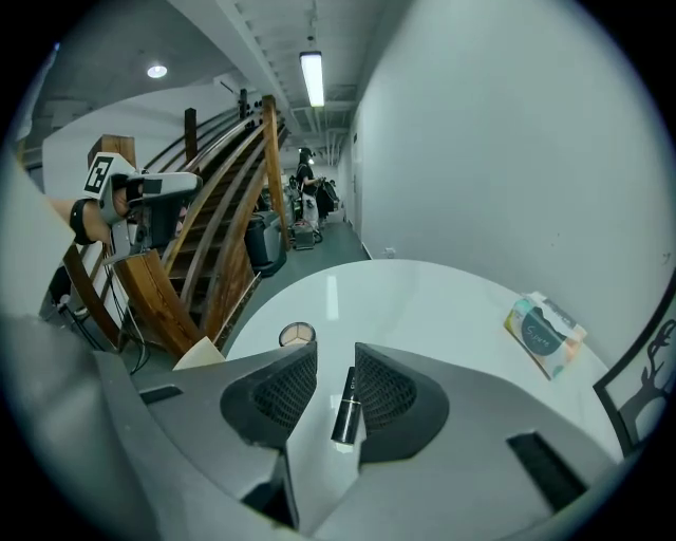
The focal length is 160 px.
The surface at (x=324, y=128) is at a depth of 8.8 ft.
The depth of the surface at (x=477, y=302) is 0.8 ft.
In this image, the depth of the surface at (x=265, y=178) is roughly 6.1 ft.
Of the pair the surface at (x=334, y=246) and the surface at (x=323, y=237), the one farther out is the surface at (x=323, y=237).
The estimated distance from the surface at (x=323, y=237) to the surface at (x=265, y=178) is 4.7 ft.
